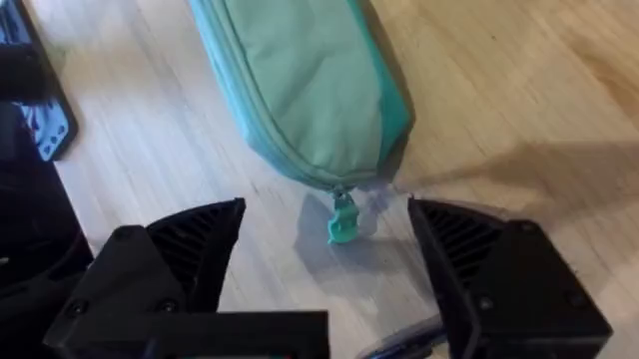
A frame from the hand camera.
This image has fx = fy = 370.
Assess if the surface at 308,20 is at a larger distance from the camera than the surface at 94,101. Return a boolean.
False
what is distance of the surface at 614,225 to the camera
Roughly 178 mm from the viewpoint.
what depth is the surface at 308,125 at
169 mm or so.
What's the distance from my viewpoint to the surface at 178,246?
It's about 143 mm away.
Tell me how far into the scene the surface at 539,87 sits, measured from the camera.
It's 188 mm away.
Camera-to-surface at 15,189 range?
Roughly 1230 mm.
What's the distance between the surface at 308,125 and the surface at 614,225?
That's roughly 156 mm.
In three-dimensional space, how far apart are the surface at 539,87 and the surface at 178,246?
Approximately 189 mm.
